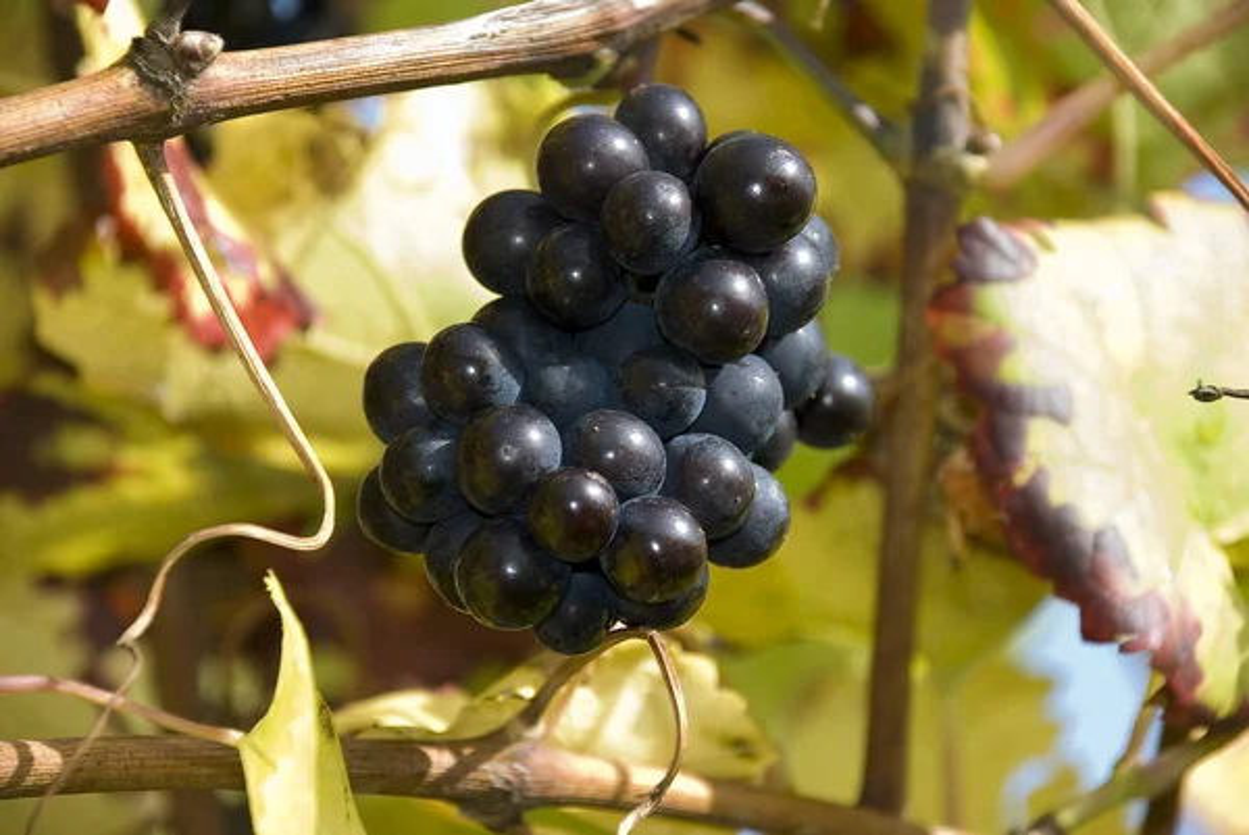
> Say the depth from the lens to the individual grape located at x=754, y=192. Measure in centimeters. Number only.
29.8
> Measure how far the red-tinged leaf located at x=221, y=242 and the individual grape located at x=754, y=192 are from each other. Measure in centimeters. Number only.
13.2
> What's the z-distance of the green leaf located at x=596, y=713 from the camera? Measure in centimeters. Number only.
36.5
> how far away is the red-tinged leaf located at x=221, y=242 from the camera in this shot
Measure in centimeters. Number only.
40.1
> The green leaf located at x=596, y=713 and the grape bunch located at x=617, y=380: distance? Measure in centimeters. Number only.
7.7
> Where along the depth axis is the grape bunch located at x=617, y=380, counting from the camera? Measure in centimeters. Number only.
30.6
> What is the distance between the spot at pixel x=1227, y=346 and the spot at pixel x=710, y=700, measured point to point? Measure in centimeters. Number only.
9.6
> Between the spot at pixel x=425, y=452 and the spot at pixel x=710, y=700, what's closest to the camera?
spot at pixel x=425, y=452
